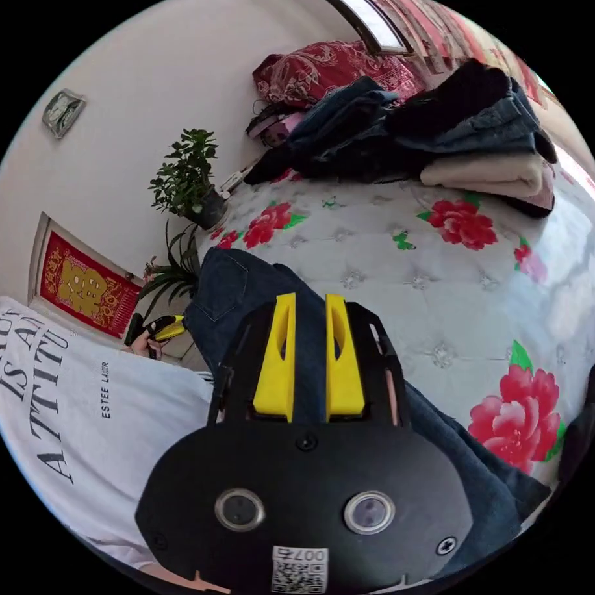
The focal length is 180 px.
Is the spot at (x=240, y=164) nearer to the camera than the spot at (x=427, y=384), or the other way round?
=> spot at (x=427, y=384)
What's the depth to the spot at (x=377, y=392)? Give it in metres. Roughly is fine. Digits only.
=> 0.06
Find the distance between the spot at (x=443, y=293) and the camera. Give it in metres. Roughly is fine. Digits only.
=> 0.26
Verify: the spot at (x=447, y=239) has smaller depth from the camera than the spot at (x=212, y=194). (yes/no)
=> yes
Estimate the camera's range to the spot at (x=432, y=295). Give it in metres. Roughly is fine. Digits only.
=> 0.27
How far is the spot at (x=427, y=384) located from the spot at (x=377, y=392)? Give it in metres. Roughly is fine. Digits only.
=> 0.24
